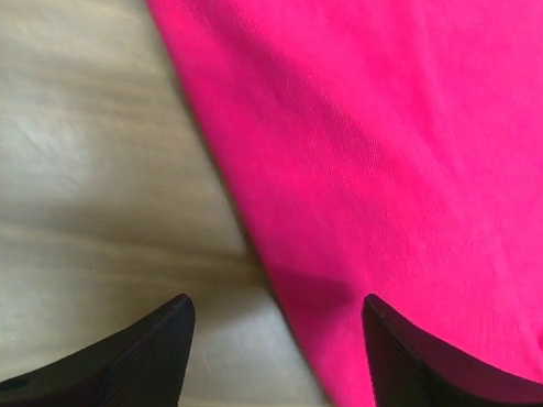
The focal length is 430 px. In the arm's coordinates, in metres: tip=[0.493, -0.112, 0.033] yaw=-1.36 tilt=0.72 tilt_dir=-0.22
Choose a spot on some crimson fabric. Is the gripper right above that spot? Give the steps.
Crimson fabric: pixel (425, 145)
Spot straight below the gripper: (263, 291)
Gap right in the picture ≈ 0.061 m
Gap up in the picture ≈ 0.054 m
Picture right, in the arm's axes = (cos(yaw), sin(yaw)) = (cos(-1.36), sin(-1.36)) = (0.209, -0.978)
Picture up, in the arm's axes = (-sin(yaw), cos(yaw)) = (0.978, 0.209)
Move = gap right × picture right + gap up × picture up = 0.061 × (0.209, -0.978) + 0.054 × (0.978, 0.209) = (0.066, -0.048) m
Target = tip + move = (0.493, -0.112) + (0.066, -0.048) = (0.559, -0.160) m
Distance to move = √(0.066² + (-0.048)²) = 0.082 m
Lined up (within 0.02 m)? 0.082 ≥ 0.02, so no
